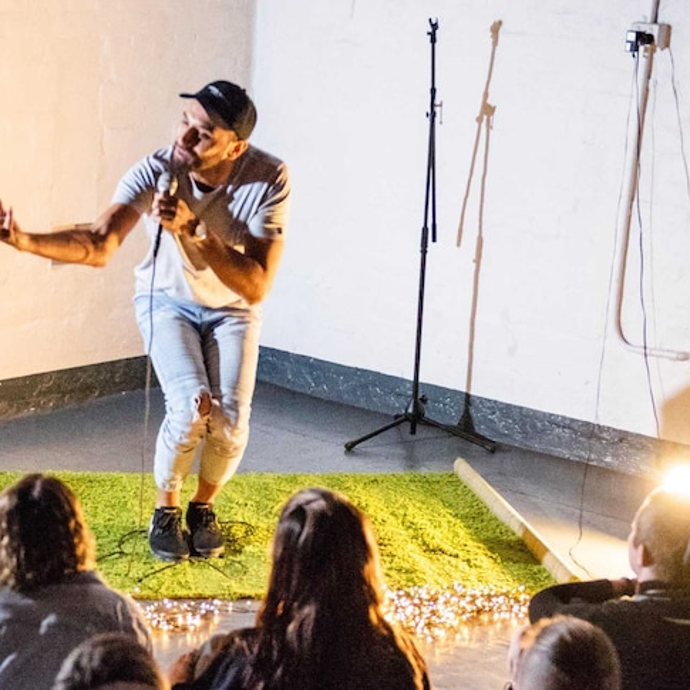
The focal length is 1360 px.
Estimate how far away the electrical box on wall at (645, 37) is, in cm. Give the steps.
Edge pixels: (625, 37), (670, 37)
Actual span ≈ 18.4 cm
Apparent span = 670 - 625 = 45 px
Depth = focal length · actual span / apparent span = 1360 · 18.4 / 45 = 556.1 cm
